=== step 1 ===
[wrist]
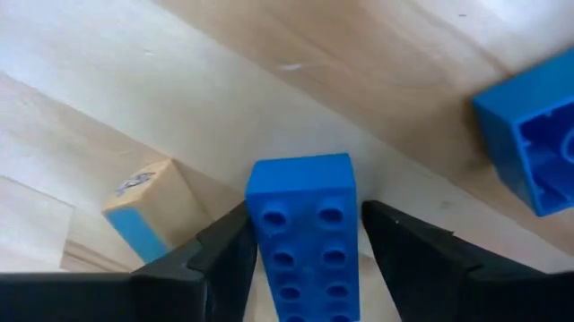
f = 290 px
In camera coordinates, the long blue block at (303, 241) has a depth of 9.0 cm.
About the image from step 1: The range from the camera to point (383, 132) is 9.1 cm.
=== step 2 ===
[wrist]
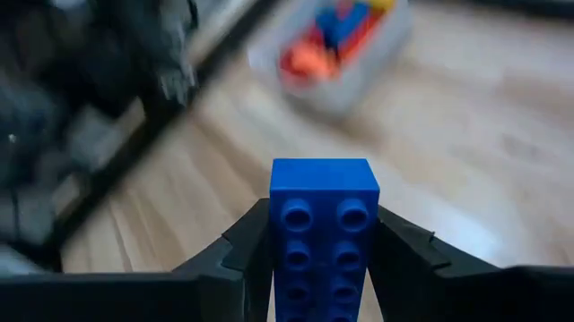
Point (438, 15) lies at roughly 38.4 cm from the camera.
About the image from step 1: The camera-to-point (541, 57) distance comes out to 7.7 cm.
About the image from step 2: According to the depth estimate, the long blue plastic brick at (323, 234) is 8.9 cm from the camera.
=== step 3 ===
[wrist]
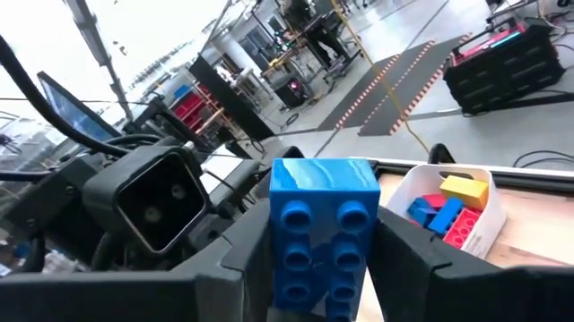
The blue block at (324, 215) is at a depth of 8.9 cm.
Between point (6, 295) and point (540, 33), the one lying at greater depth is point (540, 33).
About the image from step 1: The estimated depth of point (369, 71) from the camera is 8.2 cm.
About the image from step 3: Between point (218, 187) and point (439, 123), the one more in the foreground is point (218, 187).
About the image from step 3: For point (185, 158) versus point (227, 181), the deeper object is point (227, 181).
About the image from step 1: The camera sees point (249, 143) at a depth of 9.5 cm.
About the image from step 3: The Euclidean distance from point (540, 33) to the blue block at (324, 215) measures 222.9 cm.
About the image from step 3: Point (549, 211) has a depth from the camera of 39.0 cm.
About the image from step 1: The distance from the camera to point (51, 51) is 8.5 cm.
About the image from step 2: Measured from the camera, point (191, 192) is 46.6 cm away.
